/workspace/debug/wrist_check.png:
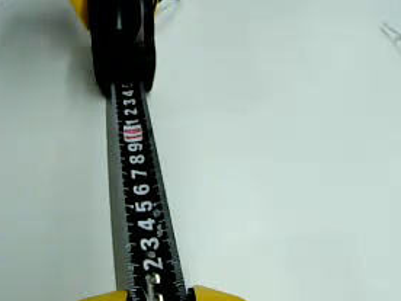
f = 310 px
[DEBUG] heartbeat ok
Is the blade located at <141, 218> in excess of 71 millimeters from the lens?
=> yes
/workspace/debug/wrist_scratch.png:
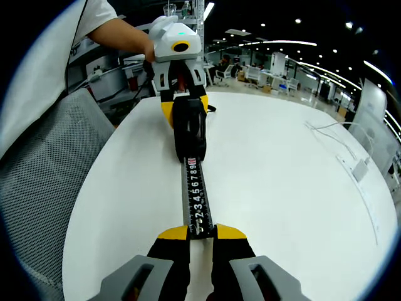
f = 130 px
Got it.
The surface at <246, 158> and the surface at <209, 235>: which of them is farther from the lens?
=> surface at <246, 158>
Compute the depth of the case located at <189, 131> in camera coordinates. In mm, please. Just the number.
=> 173
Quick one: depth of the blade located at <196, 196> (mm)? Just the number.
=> 141
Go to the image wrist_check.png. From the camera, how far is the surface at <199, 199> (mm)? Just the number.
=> 163
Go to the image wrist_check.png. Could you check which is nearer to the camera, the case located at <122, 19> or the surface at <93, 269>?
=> surface at <93, 269>
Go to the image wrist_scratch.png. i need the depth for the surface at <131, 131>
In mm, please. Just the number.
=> 276
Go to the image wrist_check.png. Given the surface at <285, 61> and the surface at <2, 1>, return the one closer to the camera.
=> surface at <285, 61>
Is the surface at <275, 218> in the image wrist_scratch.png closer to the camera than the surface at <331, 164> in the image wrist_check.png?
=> yes
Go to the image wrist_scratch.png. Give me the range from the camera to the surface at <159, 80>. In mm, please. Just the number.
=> 194
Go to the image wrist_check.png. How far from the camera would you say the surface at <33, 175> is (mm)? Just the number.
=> 157
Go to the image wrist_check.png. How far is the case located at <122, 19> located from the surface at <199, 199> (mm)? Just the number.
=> 122
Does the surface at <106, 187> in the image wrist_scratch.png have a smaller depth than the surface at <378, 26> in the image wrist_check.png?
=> yes
